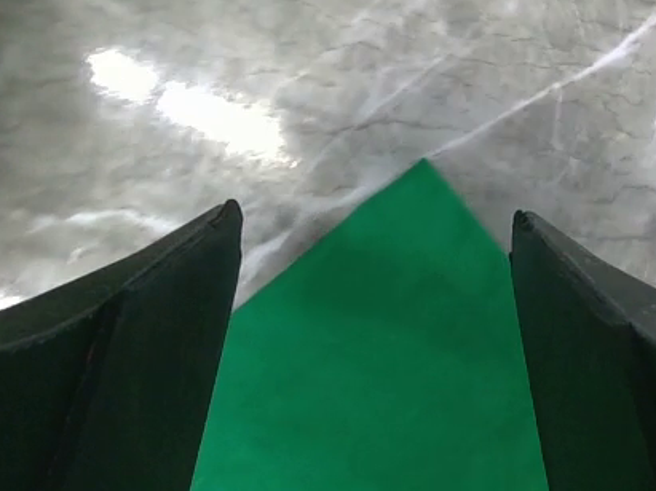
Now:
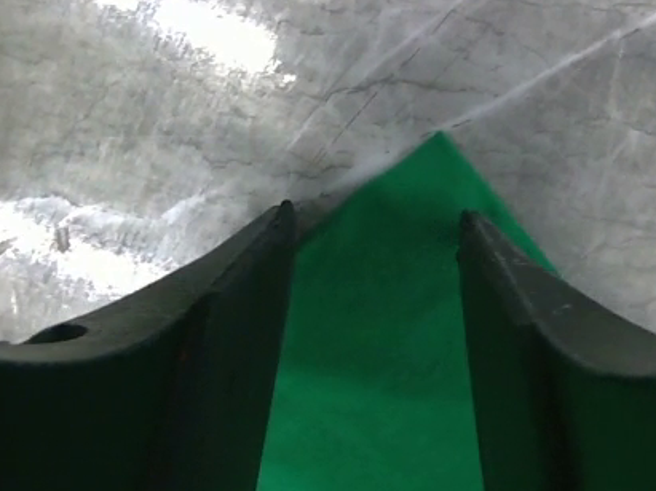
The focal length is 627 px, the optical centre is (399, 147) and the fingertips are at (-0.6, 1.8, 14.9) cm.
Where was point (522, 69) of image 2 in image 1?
[485, 112]
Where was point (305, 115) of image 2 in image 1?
[321, 147]
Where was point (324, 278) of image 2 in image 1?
[334, 274]
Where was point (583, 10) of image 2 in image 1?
[529, 68]
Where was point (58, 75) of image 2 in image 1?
[135, 116]
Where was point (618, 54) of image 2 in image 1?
[558, 101]
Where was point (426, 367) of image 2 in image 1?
[417, 349]
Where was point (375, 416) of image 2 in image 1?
[372, 394]
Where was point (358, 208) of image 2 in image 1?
[361, 218]
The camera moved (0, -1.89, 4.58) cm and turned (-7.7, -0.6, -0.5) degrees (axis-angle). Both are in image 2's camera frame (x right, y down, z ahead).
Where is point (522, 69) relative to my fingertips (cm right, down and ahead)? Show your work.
In image 1: (485, 112)
Lens distortion: small
With the camera's turn undone = (485, 112) rotated by (7.7, 0.6, 0.5) degrees = (494, 27)
Parallax in y = 27 − 69 = -42 px
Pixels from centre = 27 − 147 = -120 px
Depth = (focal length × move down − pixels from centre × move ahead) ÷ parallax = (627 × (-1.89) − (-120) × 4.58) ÷ (-42) = (-1185.03 − (-549.6)) ÷ (-42) = -635.43 ÷ (-42) = 15.1 cm
Right of the camera = (x − centre x) × depth ÷ focal length = (522 − 399) × 15.1 ÷ 627 = 3.0 cm
Down from the camera = (y − centre y) × depth ÷ focal length = (69 − 147) × 15.1 ÷ 627 = -1.9 cm
Offset = (right, down, depth) − fingertips = (3.0, -1.9, 15.1) − (-0.6, 1.8, 14.9) = (3.6, -3.7, 0.2) cm
Is that point where the fingertips would close? no
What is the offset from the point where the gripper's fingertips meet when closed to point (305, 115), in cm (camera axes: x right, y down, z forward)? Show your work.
In image 1: (321, 147)
Lens distortion: small
With the camera's turn undone = (321, 147) rotated by (7.7, 0.6, 0.5) degrees = (327, 62)
Parallax in y = 62 − 115 = -53 px
Pixels from centre = 62 − 147 = -85 px
Depth = (focal length × move down − pixels from centre × move ahead) ÷ parallax = (627 × (-1.89) − (-85) × 4.58) ÷ (-53) = (-1185.03 − (-389.3)) ÷ (-53) = -795.73 ÷ (-53) = 15.0 cm
Right of the camera = (x − centre x) × depth ÷ focal length = (305 − 399) × 15.0 ÷ 627 = -2.2 cm
Down from the camera = (y − centre y) × depth ÷ focal length = (115 − 147) × 15.0 ÷ 627 = -0.8 cm
Offset = (right, down, depth) − fingertips = (-2.2, -0.8, 15.0) − (-0.6, 1.8, 14.9) = (-1.6, -2.6, 0.1) cm
Is that point where the fingertips would close? no
